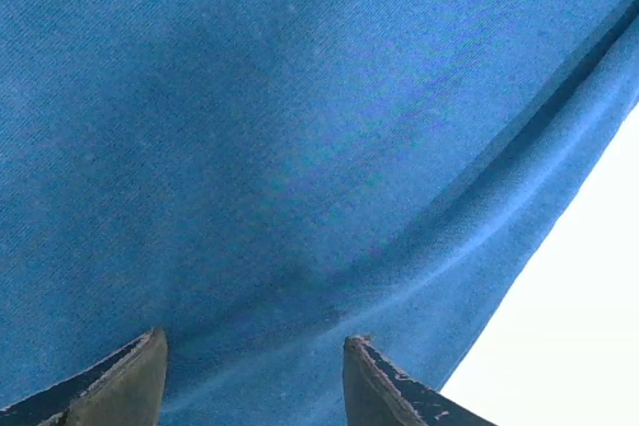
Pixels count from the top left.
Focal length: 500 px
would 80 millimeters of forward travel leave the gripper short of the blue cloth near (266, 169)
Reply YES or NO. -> NO
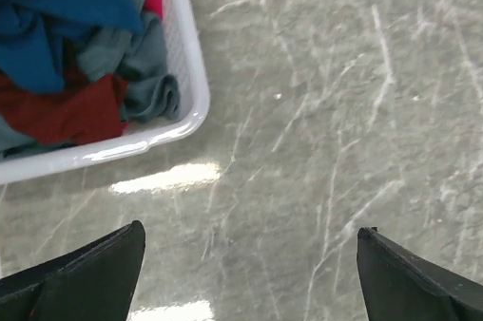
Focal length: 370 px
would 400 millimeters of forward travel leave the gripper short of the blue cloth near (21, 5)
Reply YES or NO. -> NO
